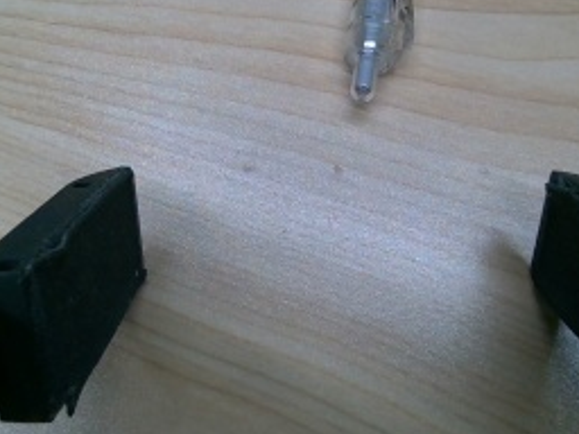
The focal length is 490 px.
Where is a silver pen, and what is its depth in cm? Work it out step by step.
Location: (381, 19)
Edge pixels: (356, 3), (412, 9)
Span in pixels = √((412 - 356)² + (9 - 3)²) = 56 px
Actual span ≈ 1.5 cm
Distance = focal length × actual span / span in pixels = 490 × 1.5 / 56 = 13.1 cm
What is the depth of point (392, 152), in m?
0.11
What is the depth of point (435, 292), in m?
0.10
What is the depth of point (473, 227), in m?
0.10
